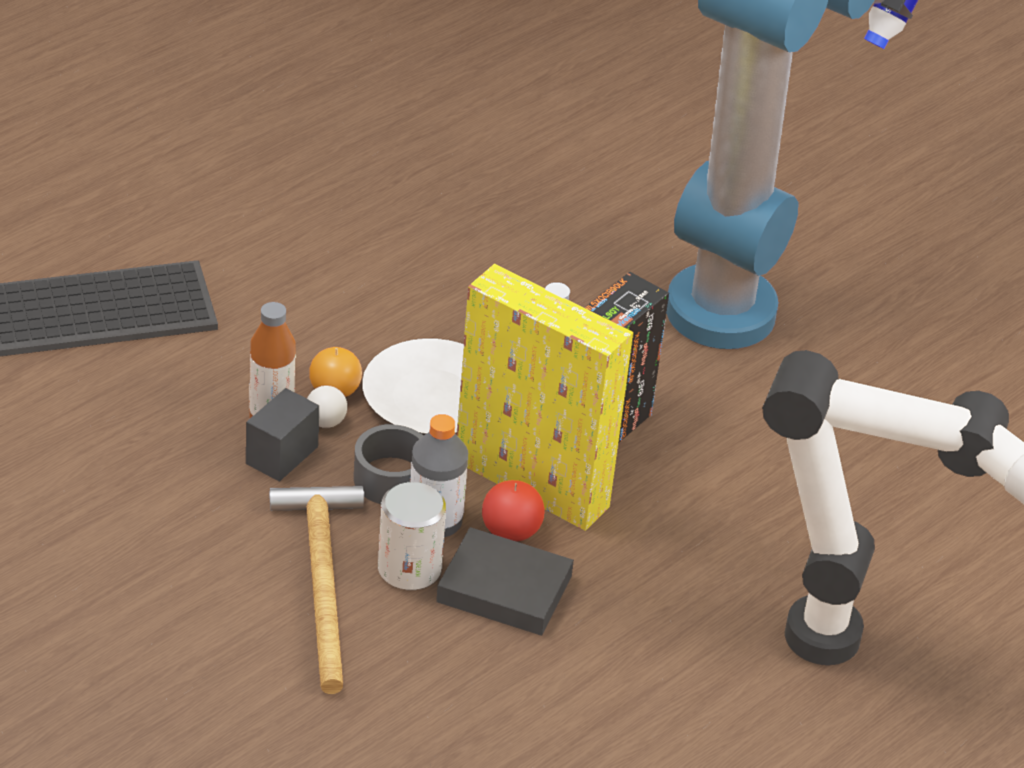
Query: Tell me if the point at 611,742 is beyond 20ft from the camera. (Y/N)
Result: N
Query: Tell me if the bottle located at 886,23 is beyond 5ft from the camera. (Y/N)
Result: Y
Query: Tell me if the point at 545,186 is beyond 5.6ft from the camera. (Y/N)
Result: Y
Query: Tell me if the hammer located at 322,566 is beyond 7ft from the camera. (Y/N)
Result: Y
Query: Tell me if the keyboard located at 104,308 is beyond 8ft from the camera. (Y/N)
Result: Y
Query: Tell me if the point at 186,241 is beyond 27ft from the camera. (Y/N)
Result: N
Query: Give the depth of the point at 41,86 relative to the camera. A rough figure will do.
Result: 13ft
